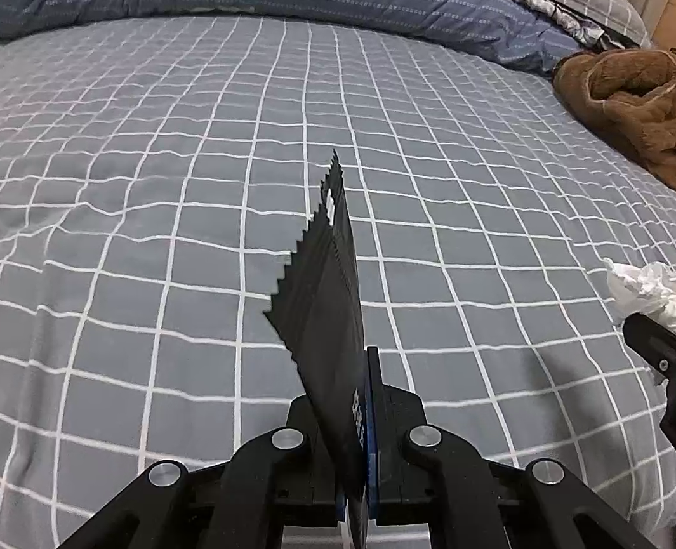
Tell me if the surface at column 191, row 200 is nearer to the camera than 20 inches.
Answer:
yes
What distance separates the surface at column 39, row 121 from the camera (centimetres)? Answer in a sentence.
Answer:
In camera coordinates, the surface at column 39, row 121 has a depth of 33.3 centimetres.
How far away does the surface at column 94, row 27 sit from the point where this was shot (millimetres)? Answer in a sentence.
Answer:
The surface at column 94, row 27 appears at a camera distance of 594 millimetres.
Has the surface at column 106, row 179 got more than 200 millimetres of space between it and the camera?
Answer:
yes
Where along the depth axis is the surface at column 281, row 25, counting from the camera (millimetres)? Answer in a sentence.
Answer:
The distance from the camera to the surface at column 281, row 25 is 666 millimetres.
